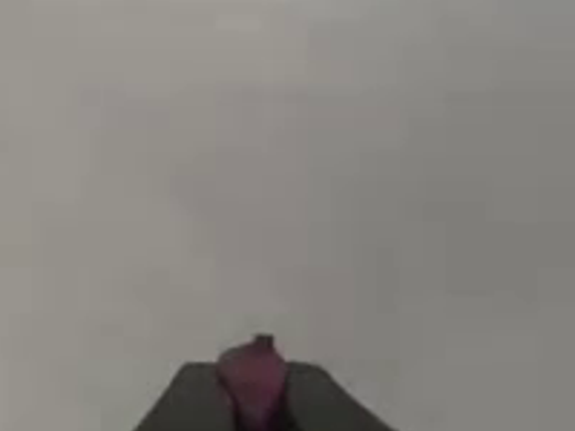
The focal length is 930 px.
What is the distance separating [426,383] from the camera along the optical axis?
17.1 centimetres

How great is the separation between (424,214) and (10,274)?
0.081 m

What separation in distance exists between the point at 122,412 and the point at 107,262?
0.101ft

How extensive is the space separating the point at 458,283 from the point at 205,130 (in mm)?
52

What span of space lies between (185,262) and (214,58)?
0.125 ft

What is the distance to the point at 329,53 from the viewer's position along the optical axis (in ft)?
0.531

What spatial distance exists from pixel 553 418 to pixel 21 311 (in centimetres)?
10.1

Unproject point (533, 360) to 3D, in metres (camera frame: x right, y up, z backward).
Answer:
(0.042, -0.025, -0.166)

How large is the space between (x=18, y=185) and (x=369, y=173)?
0.220ft

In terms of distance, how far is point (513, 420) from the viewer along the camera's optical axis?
0.169m

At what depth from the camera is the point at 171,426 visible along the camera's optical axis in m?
0.085

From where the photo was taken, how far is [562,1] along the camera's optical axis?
0.154m

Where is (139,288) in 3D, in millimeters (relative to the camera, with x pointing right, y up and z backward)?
(-29, -14, -176)

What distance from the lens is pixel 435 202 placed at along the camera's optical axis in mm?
164

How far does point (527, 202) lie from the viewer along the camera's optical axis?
161 mm

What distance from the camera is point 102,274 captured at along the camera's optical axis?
0.581ft

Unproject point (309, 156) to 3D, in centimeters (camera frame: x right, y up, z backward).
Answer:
(0.3, 1.0, -16.6)

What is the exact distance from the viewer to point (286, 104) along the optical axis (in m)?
0.165
